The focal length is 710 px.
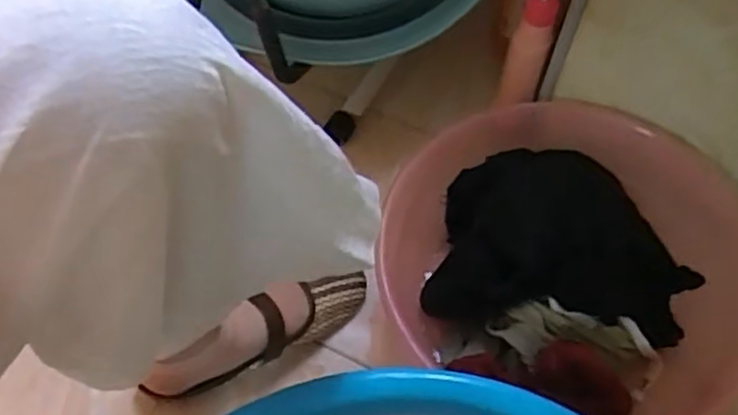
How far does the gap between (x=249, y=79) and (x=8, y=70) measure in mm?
101

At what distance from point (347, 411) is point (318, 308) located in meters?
0.188

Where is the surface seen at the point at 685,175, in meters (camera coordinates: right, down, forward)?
(0.330, -0.034, 0.737)

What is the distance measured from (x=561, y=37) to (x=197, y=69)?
0.536 m

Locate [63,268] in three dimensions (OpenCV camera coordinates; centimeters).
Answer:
(-13.2, 2.6, 30.6)

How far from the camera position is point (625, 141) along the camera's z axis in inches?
28.07

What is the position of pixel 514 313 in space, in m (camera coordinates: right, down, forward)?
(0.140, 0.102, 0.681)

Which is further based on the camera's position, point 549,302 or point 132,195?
point 549,302

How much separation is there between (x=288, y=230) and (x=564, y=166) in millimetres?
403

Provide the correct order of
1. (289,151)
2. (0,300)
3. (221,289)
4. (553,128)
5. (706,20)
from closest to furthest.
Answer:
(0,300), (289,151), (221,289), (706,20), (553,128)

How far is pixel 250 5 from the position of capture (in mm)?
727

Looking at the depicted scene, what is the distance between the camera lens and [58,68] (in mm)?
271

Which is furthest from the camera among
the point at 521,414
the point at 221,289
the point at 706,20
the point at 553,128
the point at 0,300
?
the point at 553,128

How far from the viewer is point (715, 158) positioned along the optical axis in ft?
2.485

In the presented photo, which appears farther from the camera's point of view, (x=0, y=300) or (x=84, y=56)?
(x=0, y=300)

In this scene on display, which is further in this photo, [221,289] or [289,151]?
[221,289]

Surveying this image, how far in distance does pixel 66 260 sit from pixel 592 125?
1.813 feet

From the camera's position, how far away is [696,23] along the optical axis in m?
0.651

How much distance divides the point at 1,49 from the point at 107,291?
4.55 inches

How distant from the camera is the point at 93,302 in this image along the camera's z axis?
0.330m

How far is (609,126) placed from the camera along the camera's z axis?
71.0cm

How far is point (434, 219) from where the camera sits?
76.4cm

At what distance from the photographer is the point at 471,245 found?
2.459 feet
